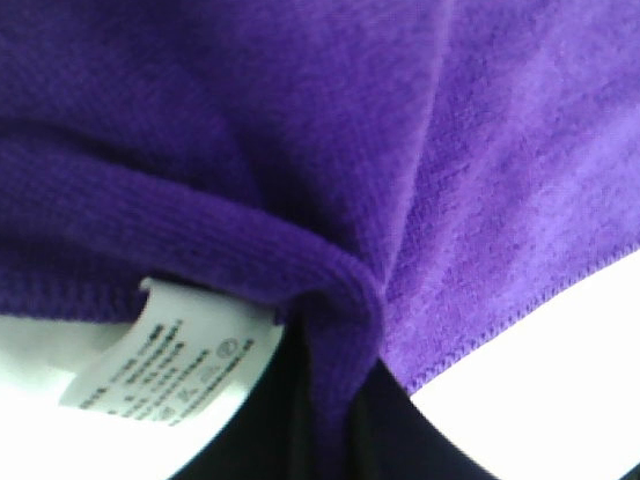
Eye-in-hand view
Of the surface at (462, 76) and the surface at (374, 374), which one is farther from the camera? the surface at (462, 76)
So how far away from us is the surface at (255, 432) in this picture? 0.079 m
the surface at (476, 249) further from lens than the surface at (252, 161) yep
camera to the surface at (343, 366) distance pls 0.099 m
Give me the range from the camera to the surface at (605, 423). 0.210 m
Please estimate how far the surface at (255, 432) lies from the surface at (476, 249). 0.080 m
